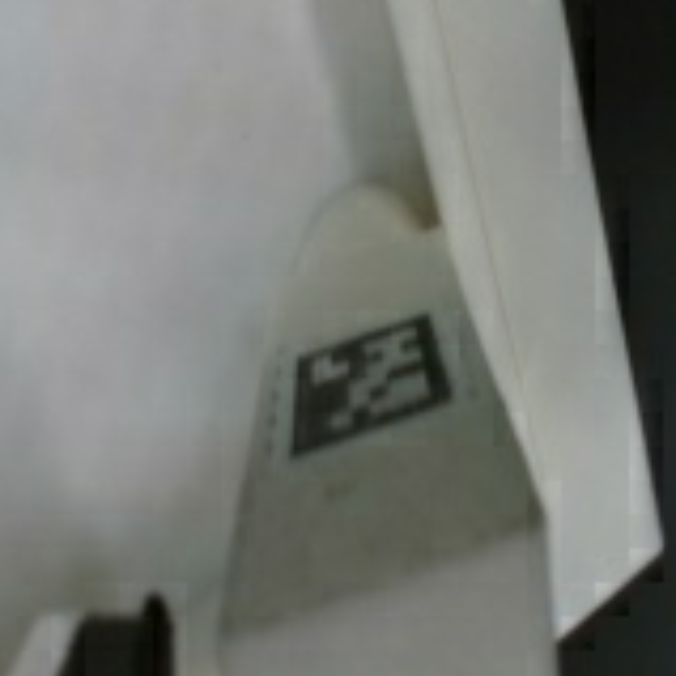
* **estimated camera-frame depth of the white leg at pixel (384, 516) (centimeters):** 7
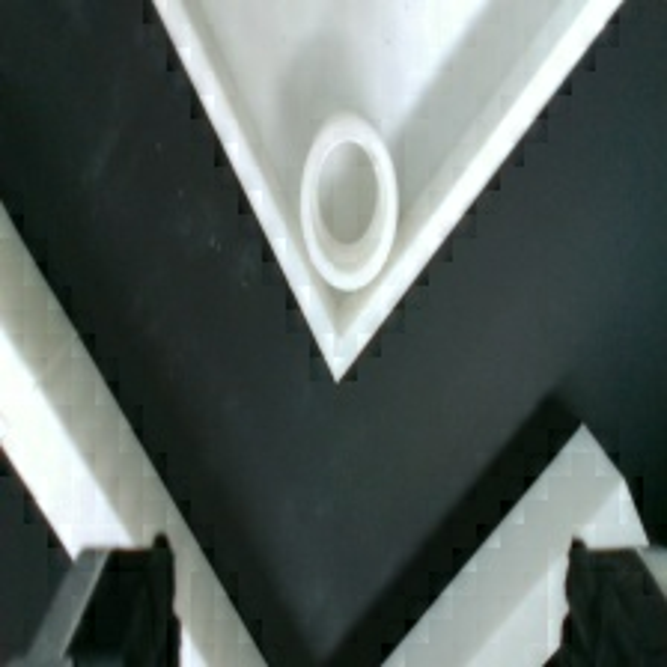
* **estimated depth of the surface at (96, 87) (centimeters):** 17
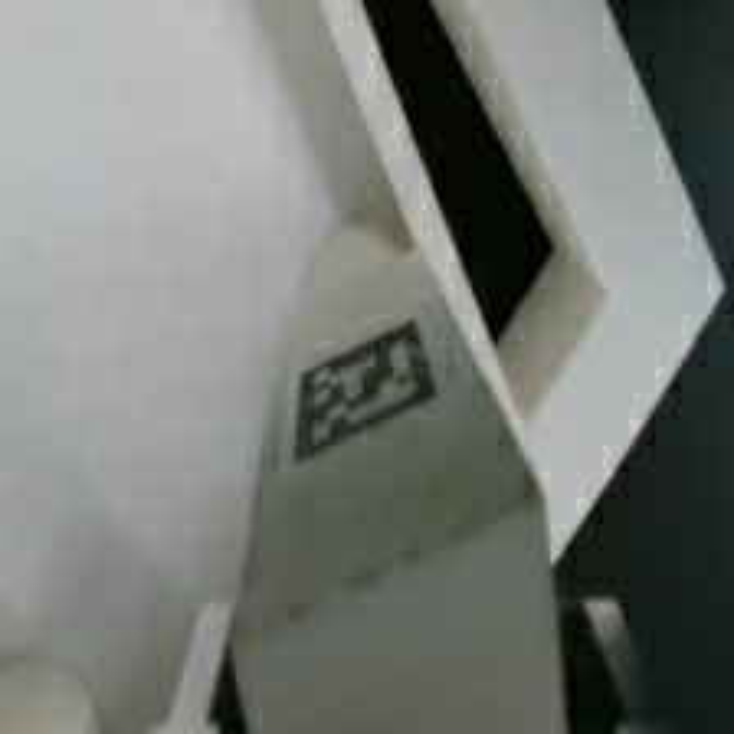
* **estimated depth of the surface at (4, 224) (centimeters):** 11
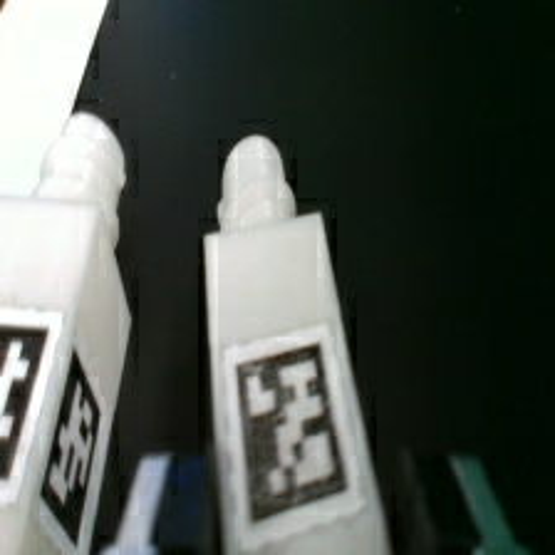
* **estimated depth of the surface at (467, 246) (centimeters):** 14
